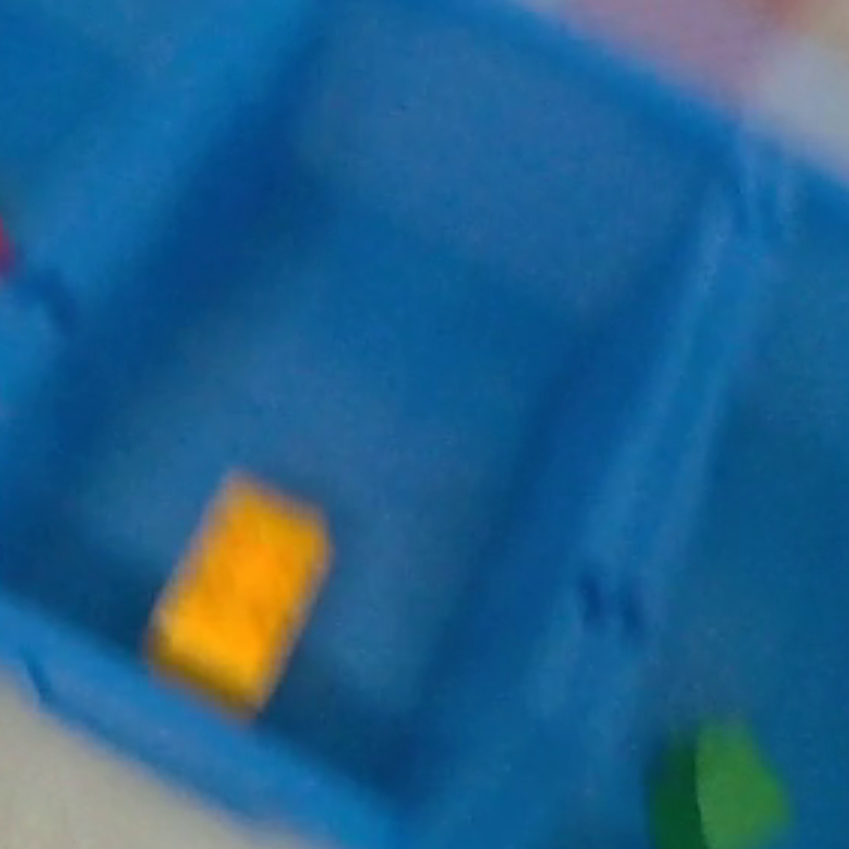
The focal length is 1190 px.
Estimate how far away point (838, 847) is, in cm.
37.2
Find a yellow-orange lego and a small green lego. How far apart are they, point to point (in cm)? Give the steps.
Yellow-orange lego: at (228, 617), depth ≈ 32.0 cm
Small green lego: at (717, 805), depth ≈ 33.7 cm
Offset in the image plane ≈ 14.9 cm
Depth offset = 33.7 - 32.0 = 1.7 cm
Straight-line distance = √(offset in the image plane² + depth offset²) = √(14.9² + 1.7²) = 15.0 cm
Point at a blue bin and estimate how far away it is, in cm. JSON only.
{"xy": [672, 442], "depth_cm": 29.5}
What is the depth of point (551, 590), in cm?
28.2
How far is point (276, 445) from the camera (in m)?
0.391
